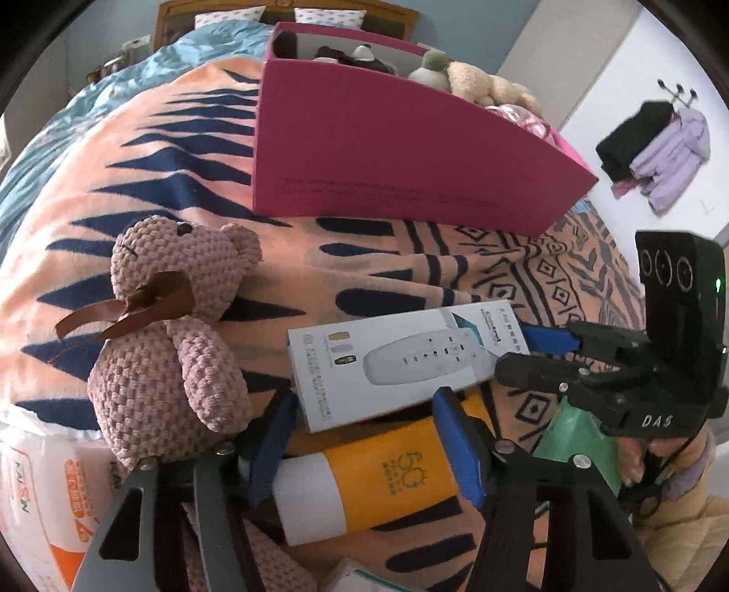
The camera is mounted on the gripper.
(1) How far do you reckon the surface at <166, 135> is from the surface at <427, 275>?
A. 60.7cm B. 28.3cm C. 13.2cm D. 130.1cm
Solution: B
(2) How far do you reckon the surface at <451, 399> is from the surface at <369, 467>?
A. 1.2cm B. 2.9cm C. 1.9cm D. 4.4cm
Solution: D
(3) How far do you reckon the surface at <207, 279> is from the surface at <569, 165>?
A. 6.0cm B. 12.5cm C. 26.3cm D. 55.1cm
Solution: C
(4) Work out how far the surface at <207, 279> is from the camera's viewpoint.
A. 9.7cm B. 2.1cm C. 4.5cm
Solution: A
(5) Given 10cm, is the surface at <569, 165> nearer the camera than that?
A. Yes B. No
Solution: B
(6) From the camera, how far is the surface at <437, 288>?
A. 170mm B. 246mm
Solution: A
